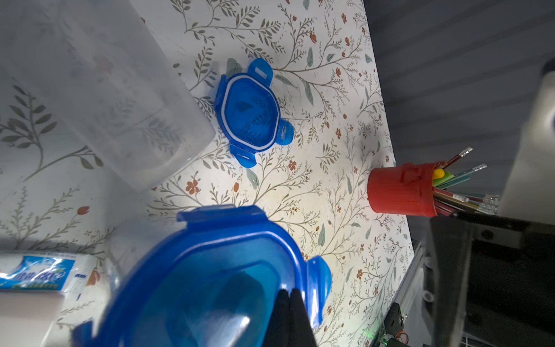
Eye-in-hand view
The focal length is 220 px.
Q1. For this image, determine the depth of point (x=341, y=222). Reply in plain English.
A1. It's about 0.370 m away.

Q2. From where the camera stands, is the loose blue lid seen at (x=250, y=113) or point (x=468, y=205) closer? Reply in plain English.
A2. That's the loose blue lid seen at (x=250, y=113).

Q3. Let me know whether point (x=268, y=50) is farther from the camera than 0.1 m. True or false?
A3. True.

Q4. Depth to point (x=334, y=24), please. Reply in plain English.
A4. Roughly 0.388 m from the viewpoint.

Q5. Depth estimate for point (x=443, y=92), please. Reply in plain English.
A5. 0.466 m.

